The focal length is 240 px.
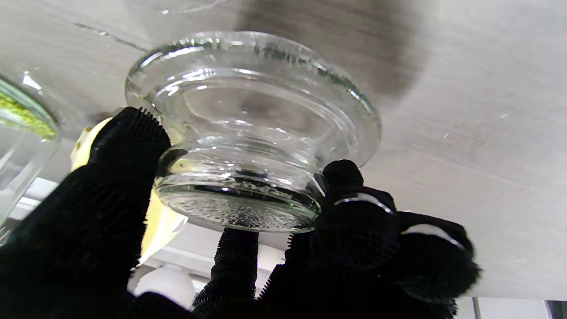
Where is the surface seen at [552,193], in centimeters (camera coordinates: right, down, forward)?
(16.7, 1.5, 14.4)

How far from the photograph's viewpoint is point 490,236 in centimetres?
21.7

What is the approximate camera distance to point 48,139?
0.242 metres

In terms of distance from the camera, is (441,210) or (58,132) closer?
(441,210)

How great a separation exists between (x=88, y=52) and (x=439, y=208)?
10.48 inches

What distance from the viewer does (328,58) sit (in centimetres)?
10.4

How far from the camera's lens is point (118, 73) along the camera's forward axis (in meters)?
0.149

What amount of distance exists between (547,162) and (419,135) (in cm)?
6.6

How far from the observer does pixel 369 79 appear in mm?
108

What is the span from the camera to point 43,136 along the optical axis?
23.6cm

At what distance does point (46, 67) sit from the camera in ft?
0.531

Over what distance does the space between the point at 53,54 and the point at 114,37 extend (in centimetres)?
6.1

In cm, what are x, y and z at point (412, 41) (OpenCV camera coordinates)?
(5.0, -4.7, 8.9)

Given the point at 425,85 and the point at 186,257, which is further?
the point at 186,257

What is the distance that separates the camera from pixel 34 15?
0.405ft

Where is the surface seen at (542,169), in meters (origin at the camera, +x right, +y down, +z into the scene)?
(0.143, 0.000, 0.128)

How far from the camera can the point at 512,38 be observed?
8.0 centimetres

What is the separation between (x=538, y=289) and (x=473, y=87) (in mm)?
414

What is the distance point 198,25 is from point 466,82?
4.55 inches

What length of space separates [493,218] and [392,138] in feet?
0.423

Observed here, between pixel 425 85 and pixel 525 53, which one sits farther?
pixel 425 85

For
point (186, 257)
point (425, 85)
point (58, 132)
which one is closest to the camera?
point (425, 85)

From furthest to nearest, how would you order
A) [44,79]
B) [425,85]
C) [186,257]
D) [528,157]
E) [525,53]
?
1. [186,257]
2. [44,79]
3. [528,157]
4. [425,85]
5. [525,53]
